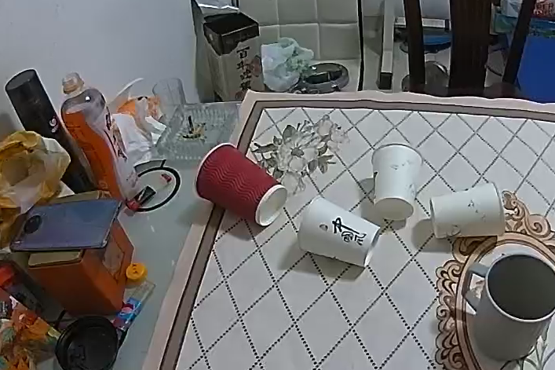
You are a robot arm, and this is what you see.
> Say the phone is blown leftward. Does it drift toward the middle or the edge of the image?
the edge
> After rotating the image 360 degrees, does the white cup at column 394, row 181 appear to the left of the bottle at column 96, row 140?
no
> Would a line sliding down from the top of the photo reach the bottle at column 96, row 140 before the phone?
yes
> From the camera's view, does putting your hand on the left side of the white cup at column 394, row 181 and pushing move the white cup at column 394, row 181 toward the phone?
no
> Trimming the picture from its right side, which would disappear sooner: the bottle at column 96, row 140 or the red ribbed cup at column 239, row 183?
the red ribbed cup
